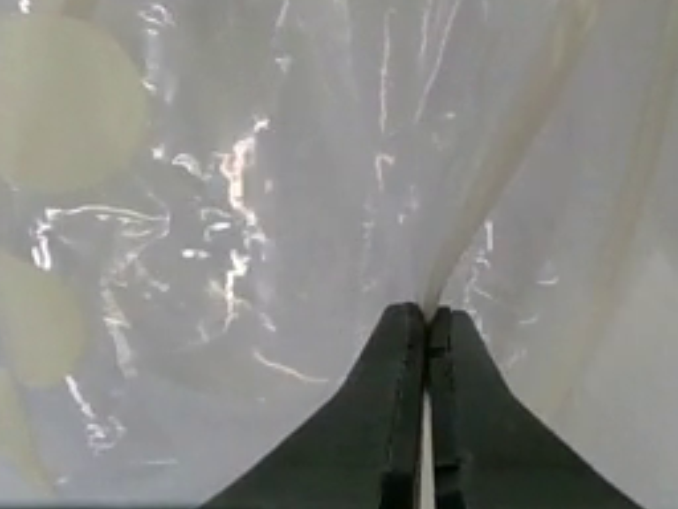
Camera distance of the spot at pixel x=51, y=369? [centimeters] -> 25.9 centimeters
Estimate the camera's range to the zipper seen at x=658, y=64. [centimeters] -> 17.3 centimeters
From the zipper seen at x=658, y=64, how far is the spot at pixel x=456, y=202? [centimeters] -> 4.6 centimeters
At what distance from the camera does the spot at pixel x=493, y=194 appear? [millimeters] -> 193 millimeters
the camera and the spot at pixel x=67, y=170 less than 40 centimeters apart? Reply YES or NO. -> YES
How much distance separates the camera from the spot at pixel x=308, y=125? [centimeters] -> 20.5 centimeters
